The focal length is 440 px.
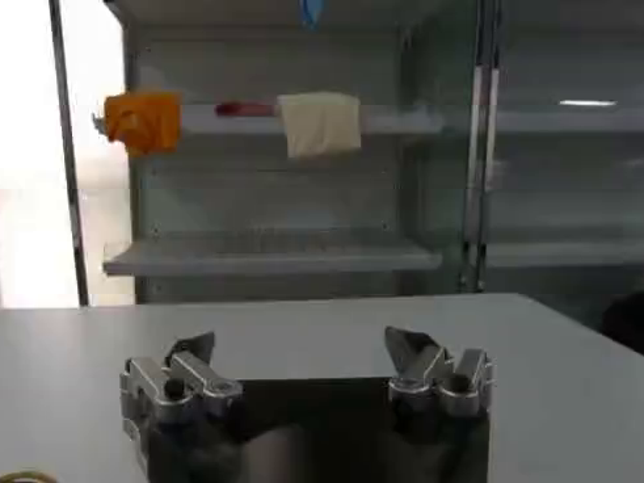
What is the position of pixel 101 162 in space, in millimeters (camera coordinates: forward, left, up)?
(1600, 839, 302)

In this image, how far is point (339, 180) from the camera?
1.517 meters

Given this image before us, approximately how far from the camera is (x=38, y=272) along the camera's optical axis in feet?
5.512

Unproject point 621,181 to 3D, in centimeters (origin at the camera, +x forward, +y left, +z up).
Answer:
(161.5, -106.4, 21.2)

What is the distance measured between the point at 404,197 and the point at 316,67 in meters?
0.532

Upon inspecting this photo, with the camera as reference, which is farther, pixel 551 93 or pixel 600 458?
pixel 551 93

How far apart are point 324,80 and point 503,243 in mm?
783

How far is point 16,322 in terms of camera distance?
20.52 inches

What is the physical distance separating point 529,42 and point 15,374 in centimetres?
164.6

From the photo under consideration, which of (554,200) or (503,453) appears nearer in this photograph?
(503,453)

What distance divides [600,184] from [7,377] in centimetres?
180.3

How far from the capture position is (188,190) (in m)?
1.471

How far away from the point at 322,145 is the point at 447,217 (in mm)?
553

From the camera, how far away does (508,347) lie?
0.481 m

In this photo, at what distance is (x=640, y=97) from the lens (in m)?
1.559

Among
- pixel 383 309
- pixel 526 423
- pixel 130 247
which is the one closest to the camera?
pixel 526 423

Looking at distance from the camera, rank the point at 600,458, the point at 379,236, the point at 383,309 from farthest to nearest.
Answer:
the point at 379,236 → the point at 383,309 → the point at 600,458

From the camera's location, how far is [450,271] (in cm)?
120.8

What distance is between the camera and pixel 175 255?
1.174 m

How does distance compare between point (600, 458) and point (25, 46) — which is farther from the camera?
point (25, 46)

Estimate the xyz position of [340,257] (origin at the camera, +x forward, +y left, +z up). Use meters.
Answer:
(1.158, -0.047, -0.044)

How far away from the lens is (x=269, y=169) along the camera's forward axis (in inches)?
58.46

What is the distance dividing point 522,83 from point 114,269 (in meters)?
1.411
